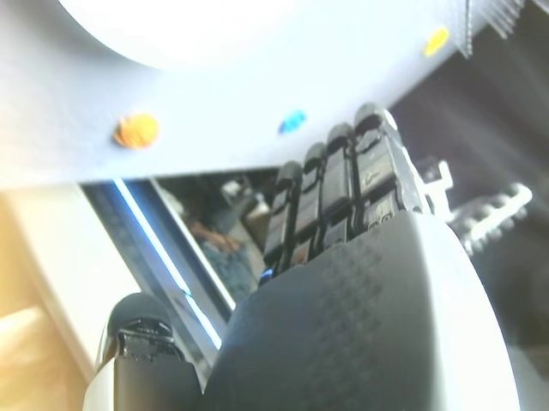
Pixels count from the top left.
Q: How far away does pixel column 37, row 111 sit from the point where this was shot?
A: 8.0 inches
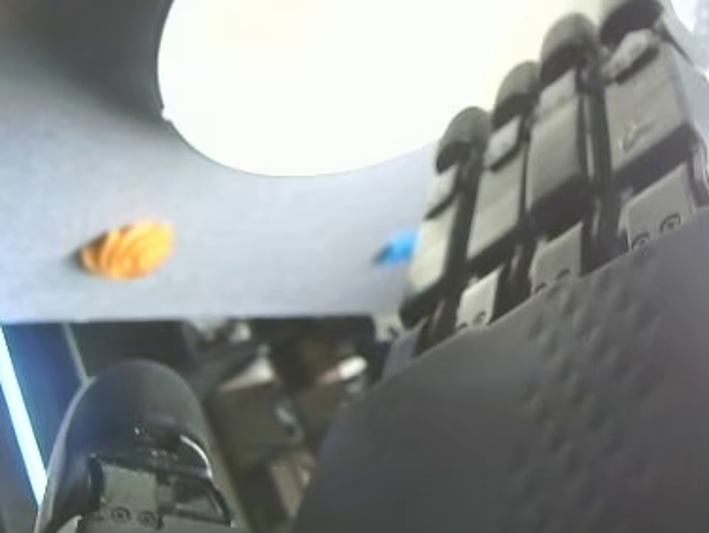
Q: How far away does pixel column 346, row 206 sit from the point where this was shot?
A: 16.7 inches
